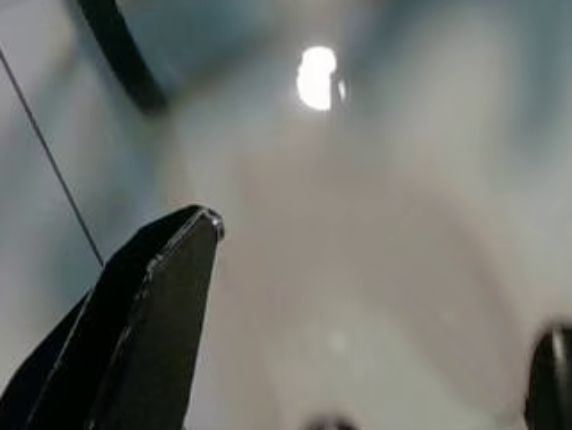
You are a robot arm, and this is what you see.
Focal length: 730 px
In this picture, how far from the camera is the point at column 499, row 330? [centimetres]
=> Approximately 68.0 cm.
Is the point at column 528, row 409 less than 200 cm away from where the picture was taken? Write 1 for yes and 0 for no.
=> 1
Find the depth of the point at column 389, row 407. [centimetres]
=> Approximately 67.3 cm.
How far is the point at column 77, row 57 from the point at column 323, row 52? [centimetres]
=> Approximately 23.7 cm.
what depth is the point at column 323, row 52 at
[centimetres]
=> Approximately 74.5 cm.
